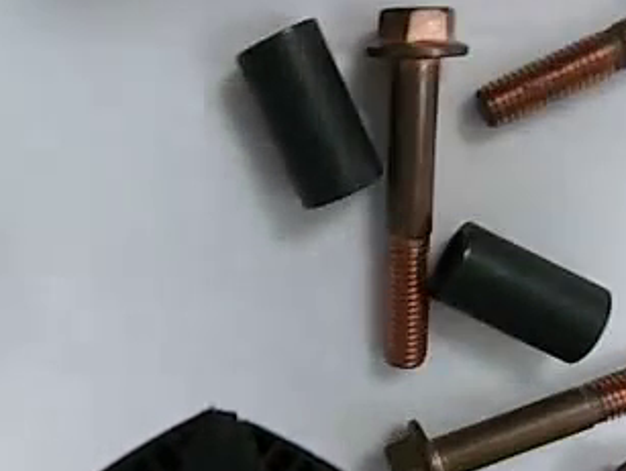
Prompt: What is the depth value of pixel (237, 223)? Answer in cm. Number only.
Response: 20.3

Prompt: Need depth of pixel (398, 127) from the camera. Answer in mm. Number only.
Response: 191

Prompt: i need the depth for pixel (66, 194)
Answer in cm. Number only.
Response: 20.1

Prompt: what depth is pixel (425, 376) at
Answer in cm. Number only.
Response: 20.8

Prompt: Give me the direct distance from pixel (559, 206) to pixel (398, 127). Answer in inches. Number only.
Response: 1.6

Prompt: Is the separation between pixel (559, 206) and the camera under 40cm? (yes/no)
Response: Yes.

